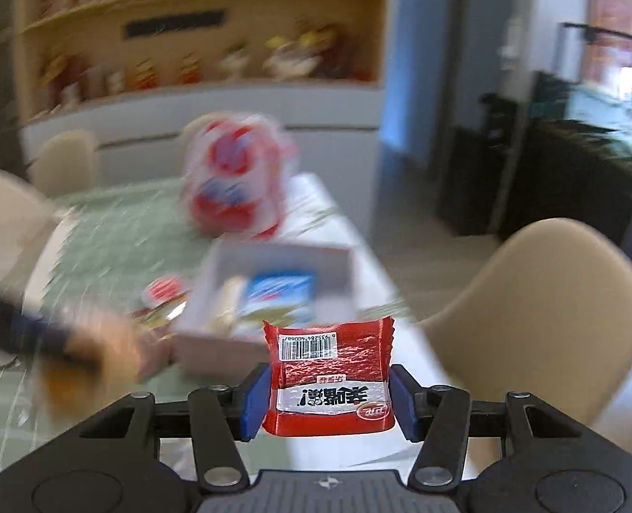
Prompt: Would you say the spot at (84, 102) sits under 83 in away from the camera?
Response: Yep.

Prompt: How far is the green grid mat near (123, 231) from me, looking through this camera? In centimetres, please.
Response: The depth is 64.8 cm.

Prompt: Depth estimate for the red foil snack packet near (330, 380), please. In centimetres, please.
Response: Depth: 12.8 cm.

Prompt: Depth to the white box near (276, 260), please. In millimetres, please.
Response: Around 509 mm.

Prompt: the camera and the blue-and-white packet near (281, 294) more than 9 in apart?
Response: Yep.

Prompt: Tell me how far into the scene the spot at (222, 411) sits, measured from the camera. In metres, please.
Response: Around 0.079 m.

